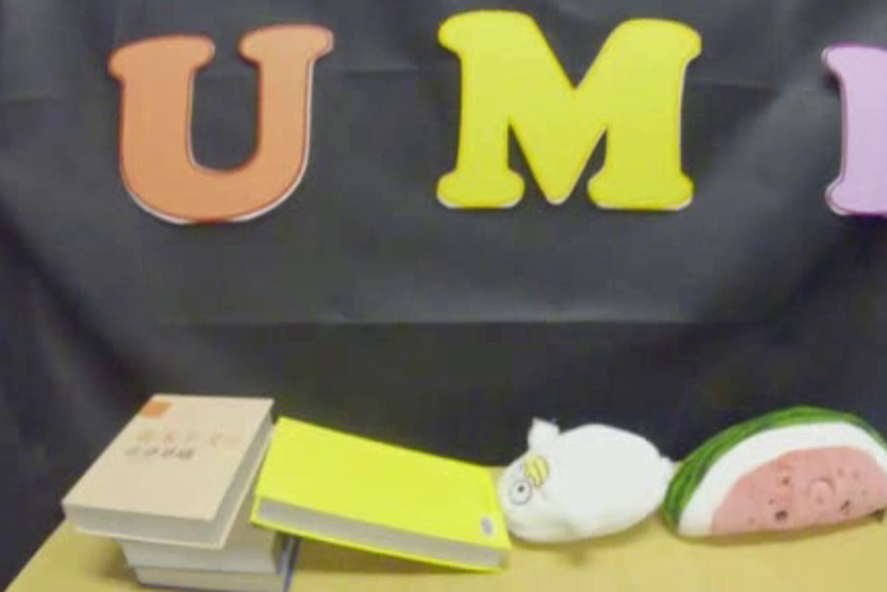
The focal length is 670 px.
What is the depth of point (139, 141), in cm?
75.3
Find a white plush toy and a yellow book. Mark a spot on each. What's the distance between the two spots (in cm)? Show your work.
White plush toy: at (582, 489), depth ≈ 66.6 cm
Yellow book: at (353, 489), depth ≈ 61.7 cm
Difference in the image plane ≈ 22.5 cm
Depth difference = 66.6 − 61.7 = 4.9 cm
Distance = √(difference in the image plane² + depth difference²) = √(22.5² + 4.9²) = 23.0 cm
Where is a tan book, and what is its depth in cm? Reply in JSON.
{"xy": [159, 489], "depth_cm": 52.5}
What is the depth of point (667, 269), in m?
0.900
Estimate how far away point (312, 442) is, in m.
0.672
